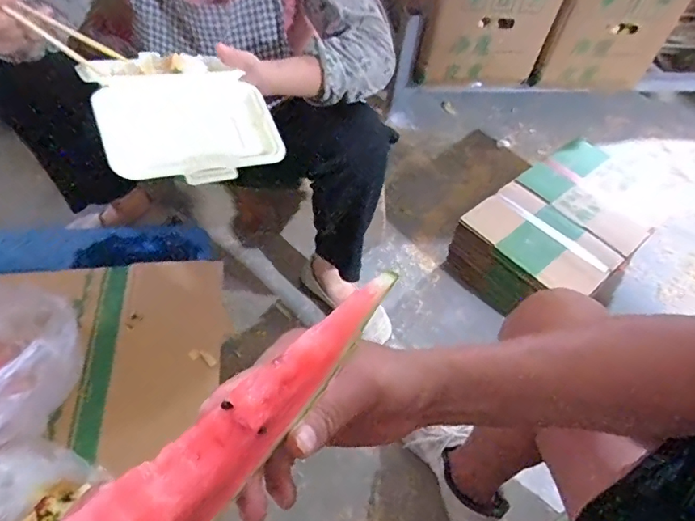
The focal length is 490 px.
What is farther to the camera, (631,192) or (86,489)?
(631,192)

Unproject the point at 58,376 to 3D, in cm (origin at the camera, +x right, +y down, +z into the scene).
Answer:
(-41.5, 16.7, 70.0)

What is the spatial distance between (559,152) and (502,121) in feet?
1.055

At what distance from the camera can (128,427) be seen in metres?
0.735

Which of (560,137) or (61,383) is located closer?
(61,383)

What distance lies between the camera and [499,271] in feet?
3.286

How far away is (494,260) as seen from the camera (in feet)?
3.268

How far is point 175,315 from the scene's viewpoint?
0.831m

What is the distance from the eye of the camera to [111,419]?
72.5cm

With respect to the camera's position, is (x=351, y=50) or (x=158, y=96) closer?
(x=158, y=96)

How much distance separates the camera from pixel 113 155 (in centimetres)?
41.5

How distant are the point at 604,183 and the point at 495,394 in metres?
0.892

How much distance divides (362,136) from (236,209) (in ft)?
1.288

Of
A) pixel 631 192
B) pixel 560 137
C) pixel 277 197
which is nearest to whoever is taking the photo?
pixel 277 197

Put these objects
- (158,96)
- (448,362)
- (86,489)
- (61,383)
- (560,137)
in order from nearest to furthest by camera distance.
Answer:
(448,362)
(158,96)
(86,489)
(61,383)
(560,137)

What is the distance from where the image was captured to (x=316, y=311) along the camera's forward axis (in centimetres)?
104.0

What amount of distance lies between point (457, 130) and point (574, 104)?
0.345 meters

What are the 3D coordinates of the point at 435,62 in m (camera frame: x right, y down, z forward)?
(0.225, -0.508, 1.254)

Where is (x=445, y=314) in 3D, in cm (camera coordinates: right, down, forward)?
(21.0, 11.5, 104.3)

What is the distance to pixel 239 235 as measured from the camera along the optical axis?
3.519 ft

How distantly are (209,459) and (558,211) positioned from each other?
97.3 cm

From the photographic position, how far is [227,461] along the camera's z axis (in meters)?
0.180

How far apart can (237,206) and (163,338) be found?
1.110 feet
